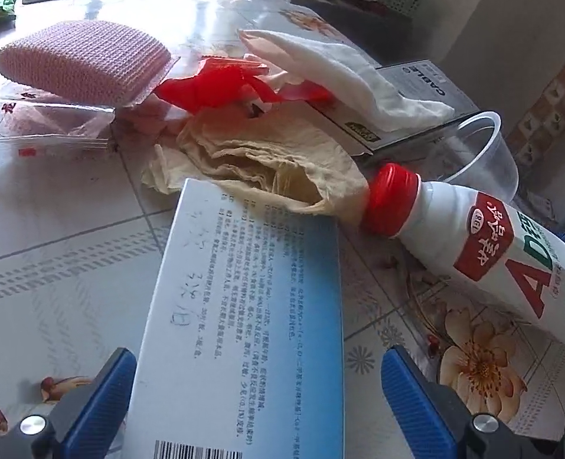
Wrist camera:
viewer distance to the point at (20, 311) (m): 0.118
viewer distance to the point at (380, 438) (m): 0.138
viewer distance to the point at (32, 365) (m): 0.108
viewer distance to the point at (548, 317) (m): 0.175
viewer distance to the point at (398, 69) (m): 0.294
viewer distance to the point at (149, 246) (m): 0.160
